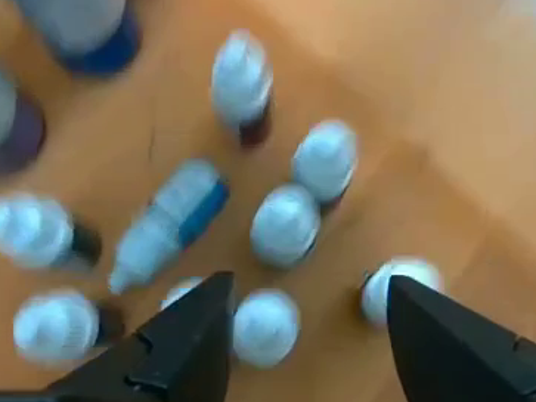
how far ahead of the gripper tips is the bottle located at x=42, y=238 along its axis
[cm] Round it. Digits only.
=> 2
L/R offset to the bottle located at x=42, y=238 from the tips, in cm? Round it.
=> 7 left
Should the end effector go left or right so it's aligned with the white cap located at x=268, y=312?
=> left
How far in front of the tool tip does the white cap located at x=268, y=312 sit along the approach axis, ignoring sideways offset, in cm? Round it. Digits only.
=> 1
